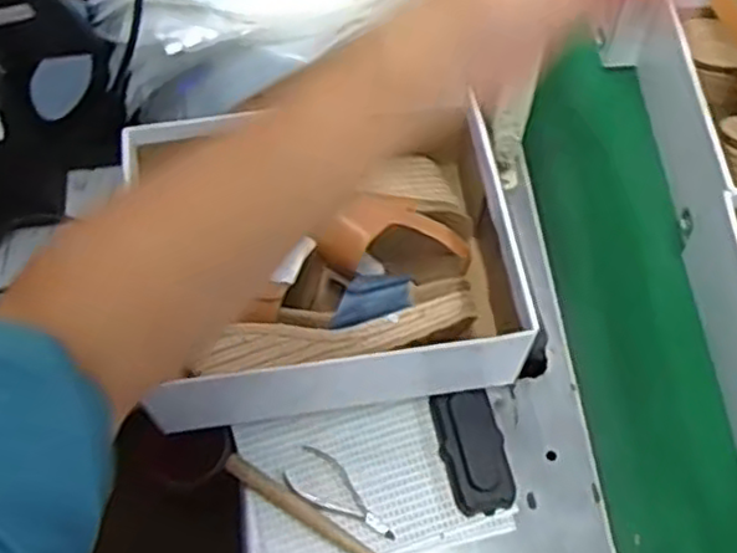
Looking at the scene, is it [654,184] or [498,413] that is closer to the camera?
[498,413]

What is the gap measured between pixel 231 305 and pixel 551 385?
0.42 m

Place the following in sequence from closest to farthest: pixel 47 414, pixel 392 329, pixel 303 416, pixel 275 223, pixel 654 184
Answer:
pixel 47 414 < pixel 275 223 < pixel 392 329 < pixel 303 416 < pixel 654 184

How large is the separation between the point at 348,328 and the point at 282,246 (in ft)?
0.91

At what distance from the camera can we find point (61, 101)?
2.794 feet

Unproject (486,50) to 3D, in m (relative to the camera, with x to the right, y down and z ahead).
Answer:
(0.047, -0.090, 0.329)

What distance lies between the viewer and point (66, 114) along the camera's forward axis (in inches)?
33.97

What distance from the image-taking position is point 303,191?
339 mm

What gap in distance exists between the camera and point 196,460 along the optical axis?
122.7 cm

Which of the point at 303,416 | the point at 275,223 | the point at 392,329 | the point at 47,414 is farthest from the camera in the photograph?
the point at 303,416

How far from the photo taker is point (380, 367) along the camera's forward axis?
0.70m

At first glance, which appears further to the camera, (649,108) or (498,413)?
(649,108)

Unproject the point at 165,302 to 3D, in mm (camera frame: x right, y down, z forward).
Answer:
(-86, 11, 345)

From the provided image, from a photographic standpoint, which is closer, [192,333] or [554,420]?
[192,333]

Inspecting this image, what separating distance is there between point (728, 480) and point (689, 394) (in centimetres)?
8.1

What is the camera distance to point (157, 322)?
1.144ft

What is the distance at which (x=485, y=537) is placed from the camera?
659 millimetres

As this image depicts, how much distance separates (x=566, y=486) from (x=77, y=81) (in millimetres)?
631

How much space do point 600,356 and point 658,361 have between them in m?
0.05

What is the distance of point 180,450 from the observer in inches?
48.26

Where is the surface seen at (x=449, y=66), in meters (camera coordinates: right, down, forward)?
(0.032, -0.083, 0.327)

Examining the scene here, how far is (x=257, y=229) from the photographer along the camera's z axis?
34.3 centimetres

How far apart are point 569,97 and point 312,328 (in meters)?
0.43
